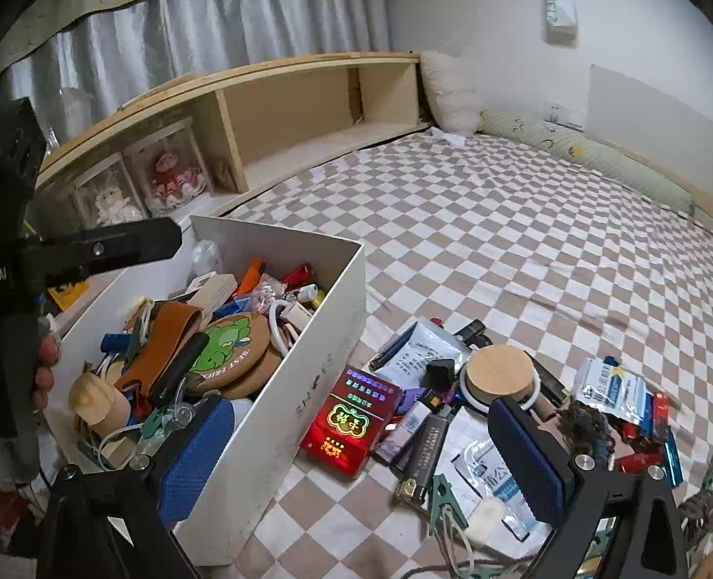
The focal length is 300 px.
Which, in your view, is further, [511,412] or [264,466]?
[264,466]

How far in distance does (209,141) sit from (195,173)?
0.270 feet

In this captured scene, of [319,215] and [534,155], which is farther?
[534,155]

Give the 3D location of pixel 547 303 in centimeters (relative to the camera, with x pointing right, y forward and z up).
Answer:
(26.7, 36.1, -1.5)

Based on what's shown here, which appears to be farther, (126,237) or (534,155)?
(534,155)

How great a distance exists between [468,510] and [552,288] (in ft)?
1.10

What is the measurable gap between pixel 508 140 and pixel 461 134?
0.616ft

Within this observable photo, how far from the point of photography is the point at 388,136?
0.89 meters

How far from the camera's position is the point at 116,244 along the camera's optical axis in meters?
0.09

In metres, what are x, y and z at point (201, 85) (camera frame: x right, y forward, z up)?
(-0.294, 0.424, 0.396)

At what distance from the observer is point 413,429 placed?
243 mm

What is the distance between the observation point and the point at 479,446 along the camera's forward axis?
0.706 ft

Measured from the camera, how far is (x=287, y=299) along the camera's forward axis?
0.28 m

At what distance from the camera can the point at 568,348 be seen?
0.989 ft

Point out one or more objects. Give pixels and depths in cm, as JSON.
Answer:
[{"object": "bed sheet", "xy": [529, 230], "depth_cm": 50.1}, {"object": "wooden lid", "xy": [499, 370], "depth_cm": 25.3}, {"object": "red packet", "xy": [346, 422], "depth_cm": 23.7}]

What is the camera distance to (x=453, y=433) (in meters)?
0.24

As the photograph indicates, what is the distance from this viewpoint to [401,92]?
90.8 cm

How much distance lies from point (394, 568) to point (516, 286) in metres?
0.38
